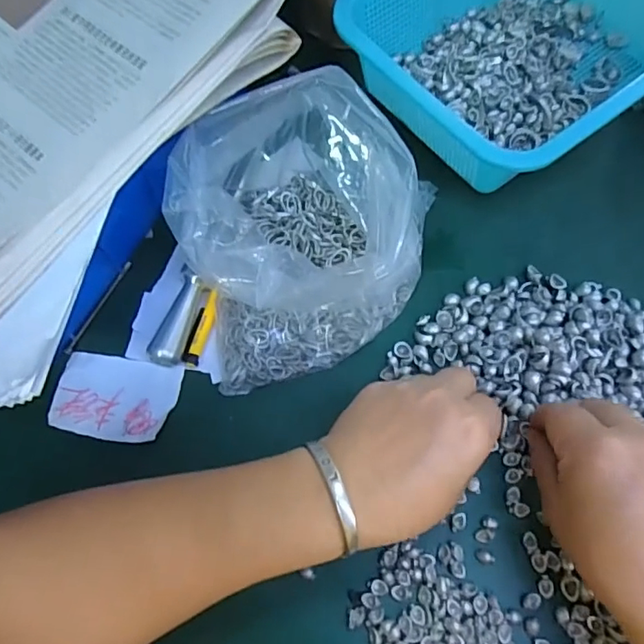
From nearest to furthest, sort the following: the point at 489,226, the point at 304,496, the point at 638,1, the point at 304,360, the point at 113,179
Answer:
1. the point at 304,496
2. the point at 113,179
3. the point at 304,360
4. the point at 489,226
5. the point at 638,1

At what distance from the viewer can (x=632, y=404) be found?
322mm

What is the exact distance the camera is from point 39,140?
282mm

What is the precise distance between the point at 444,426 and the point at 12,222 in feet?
0.782

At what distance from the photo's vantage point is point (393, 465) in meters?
0.247

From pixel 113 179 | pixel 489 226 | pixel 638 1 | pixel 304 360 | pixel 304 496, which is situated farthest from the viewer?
pixel 638 1

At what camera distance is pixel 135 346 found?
0.354 meters

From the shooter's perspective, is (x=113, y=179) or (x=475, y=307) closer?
(x=113, y=179)

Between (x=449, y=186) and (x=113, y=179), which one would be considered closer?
(x=113, y=179)

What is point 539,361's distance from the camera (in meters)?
0.333

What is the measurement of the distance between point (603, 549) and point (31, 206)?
1.047ft

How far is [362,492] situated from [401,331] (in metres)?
0.138

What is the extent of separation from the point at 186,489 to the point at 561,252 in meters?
0.301

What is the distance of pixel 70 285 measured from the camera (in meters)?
0.265

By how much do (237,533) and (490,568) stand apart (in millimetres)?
155

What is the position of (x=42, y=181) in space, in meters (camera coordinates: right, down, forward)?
(-0.145, -0.073, 0.274)

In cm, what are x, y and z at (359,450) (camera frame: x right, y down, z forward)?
(1.8, 6.1, 25.3)

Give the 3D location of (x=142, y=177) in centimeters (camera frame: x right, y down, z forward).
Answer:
(-12.1, -9.7, 35.5)

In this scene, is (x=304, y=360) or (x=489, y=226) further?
(x=489, y=226)

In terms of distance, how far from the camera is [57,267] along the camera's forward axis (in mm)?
264

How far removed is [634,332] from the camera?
1.132 feet

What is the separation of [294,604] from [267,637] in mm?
22

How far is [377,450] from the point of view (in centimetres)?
25.2
